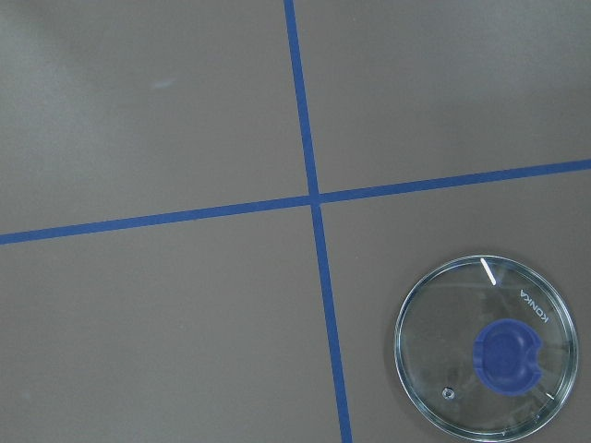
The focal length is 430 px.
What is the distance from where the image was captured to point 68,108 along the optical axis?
45.7 centimetres

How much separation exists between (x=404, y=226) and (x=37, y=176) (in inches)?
15.22

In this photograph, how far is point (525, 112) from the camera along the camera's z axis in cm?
44.5

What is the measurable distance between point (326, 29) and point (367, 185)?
17.5 centimetres

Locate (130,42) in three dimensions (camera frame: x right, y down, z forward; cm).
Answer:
(-17.8, -19.5, 46.3)

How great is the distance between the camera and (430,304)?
16.73 inches

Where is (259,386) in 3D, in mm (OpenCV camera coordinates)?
(-36, 161, 423)

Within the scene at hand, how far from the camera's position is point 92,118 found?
1.494 feet

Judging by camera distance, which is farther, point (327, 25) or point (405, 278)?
point (327, 25)

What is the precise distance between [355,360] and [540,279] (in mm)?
197

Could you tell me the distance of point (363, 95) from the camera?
1.479ft

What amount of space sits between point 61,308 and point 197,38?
1.039 ft

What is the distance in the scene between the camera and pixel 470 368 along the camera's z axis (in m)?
0.42

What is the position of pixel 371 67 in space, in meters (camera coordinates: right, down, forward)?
(0.081, -0.165, 0.454)

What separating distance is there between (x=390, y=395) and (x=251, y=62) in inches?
14.57

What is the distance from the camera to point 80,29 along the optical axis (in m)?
0.47

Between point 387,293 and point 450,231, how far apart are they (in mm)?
90

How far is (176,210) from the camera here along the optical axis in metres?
0.44

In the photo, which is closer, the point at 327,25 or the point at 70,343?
the point at 70,343

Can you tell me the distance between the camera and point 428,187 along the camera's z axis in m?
0.44
